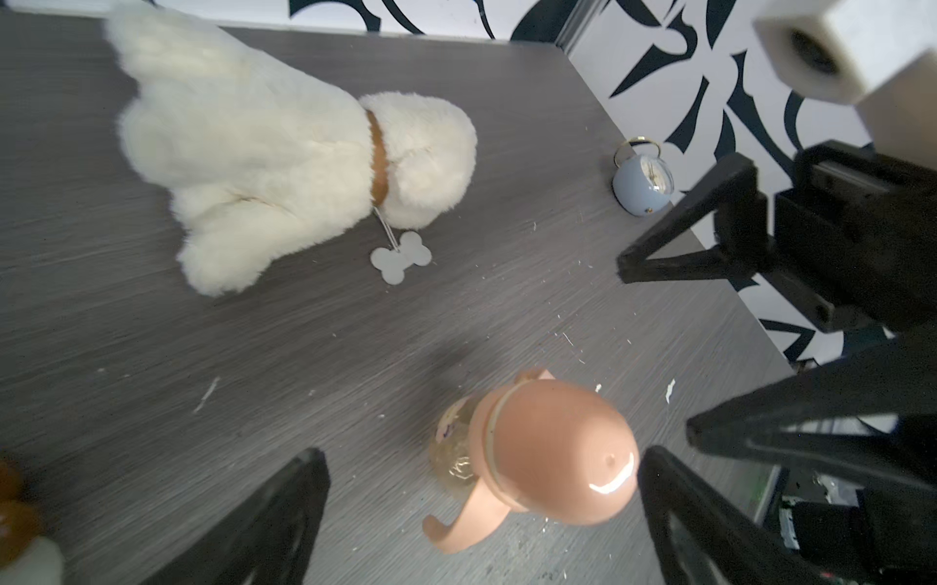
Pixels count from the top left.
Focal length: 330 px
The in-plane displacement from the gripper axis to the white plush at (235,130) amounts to 13 cm left and 8 cm up.
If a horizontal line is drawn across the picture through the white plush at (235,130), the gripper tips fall below it.
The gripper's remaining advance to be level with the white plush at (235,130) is 13 cm.
